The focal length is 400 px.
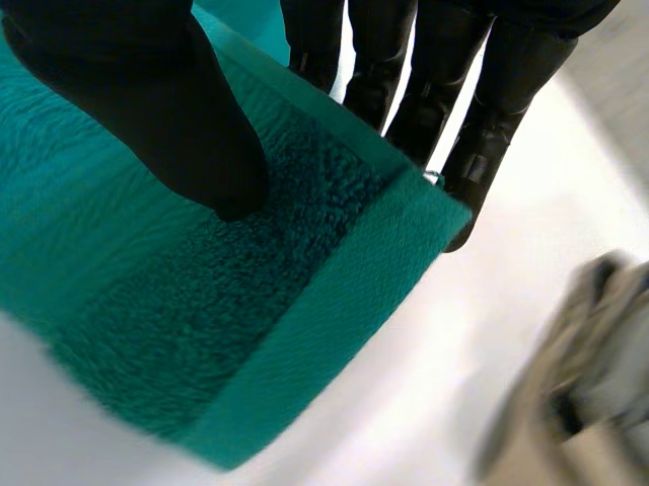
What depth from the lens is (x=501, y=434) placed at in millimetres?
226

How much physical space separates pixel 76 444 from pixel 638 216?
591 mm

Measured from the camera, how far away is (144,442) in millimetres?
141

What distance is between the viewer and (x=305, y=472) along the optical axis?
0.165 meters

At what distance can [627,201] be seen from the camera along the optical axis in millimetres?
479

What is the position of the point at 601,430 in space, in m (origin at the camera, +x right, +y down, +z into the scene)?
(0.134, 0.091, 0.188)

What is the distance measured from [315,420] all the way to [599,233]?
371 millimetres

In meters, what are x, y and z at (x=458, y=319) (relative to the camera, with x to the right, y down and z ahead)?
(0.085, 0.049, 0.246)

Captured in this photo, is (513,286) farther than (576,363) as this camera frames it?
Yes

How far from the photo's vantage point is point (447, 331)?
0.237 m

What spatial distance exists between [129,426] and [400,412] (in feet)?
0.407

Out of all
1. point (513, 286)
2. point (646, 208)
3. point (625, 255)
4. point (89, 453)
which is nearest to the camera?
point (89, 453)

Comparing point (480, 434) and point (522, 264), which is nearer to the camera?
point (480, 434)

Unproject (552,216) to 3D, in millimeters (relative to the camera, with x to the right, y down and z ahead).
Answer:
(209, -21, 359)

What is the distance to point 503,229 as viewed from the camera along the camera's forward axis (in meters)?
0.309

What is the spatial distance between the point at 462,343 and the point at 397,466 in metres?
0.085

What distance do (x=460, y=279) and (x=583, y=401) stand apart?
9.2 cm

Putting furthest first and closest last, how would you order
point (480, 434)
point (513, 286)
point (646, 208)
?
point (646, 208) > point (513, 286) > point (480, 434)

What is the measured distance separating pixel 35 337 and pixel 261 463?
0.095m

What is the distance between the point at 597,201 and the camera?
0.430m

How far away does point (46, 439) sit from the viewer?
129 millimetres

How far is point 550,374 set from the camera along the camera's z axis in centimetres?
24.4

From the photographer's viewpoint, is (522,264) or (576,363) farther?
(522,264)
